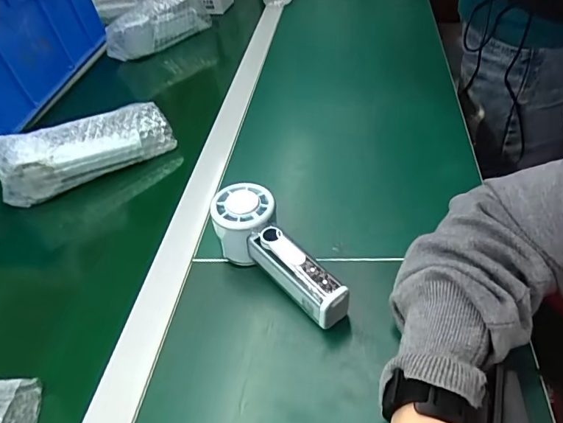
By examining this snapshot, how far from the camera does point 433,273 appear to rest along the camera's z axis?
31.1 centimetres

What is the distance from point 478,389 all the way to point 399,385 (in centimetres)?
4.6

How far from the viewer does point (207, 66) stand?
3.330 ft

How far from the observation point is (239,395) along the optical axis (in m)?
0.34

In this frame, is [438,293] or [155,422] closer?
[438,293]

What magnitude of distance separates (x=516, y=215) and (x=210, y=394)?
280 millimetres

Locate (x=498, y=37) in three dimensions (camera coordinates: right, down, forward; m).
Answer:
(0.290, -0.231, 0.571)

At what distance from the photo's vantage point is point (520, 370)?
0.30m

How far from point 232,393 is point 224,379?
0.02 metres

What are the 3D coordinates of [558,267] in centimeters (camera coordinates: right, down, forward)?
(20.6, 4.1, 31.1)

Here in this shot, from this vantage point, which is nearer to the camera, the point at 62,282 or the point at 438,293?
the point at 438,293

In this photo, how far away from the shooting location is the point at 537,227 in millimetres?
310

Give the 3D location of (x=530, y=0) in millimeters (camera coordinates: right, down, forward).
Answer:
(282, -239, 481)

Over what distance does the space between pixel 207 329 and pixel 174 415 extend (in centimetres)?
7.1

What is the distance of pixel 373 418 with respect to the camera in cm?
30.9

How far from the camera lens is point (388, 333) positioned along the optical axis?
36.2 centimetres

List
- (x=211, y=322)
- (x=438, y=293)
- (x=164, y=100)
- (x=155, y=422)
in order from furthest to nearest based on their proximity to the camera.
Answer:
(x=164, y=100) → (x=211, y=322) → (x=155, y=422) → (x=438, y=293)

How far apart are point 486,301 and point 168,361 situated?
0.840 ft

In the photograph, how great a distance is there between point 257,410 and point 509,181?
263 mm

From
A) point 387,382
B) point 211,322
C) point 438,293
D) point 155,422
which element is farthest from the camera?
point 211,322

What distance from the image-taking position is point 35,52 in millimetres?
762

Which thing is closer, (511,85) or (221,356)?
(221,356)

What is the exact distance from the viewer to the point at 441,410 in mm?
247
